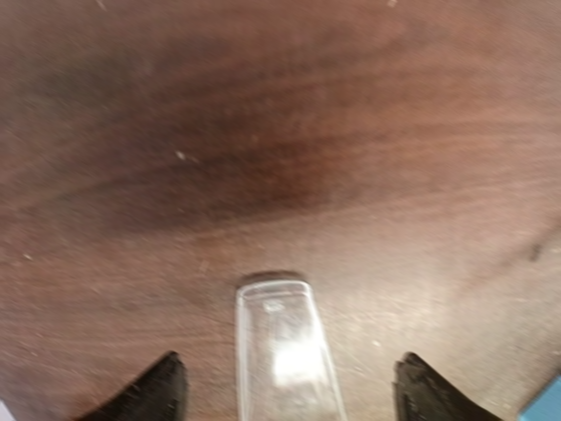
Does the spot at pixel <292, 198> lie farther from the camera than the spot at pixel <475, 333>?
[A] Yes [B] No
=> [B]
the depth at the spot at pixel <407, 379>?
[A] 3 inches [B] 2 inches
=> [A]
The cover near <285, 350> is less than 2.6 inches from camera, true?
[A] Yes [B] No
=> [B]
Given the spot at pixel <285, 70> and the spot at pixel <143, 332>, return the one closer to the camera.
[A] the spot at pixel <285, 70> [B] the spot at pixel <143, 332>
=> [A]
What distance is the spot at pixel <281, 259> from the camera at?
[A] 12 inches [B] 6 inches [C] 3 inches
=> [B]
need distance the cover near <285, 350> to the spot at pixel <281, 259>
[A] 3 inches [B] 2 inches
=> [B]
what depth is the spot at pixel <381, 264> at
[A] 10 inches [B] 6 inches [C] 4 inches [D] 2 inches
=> [B]
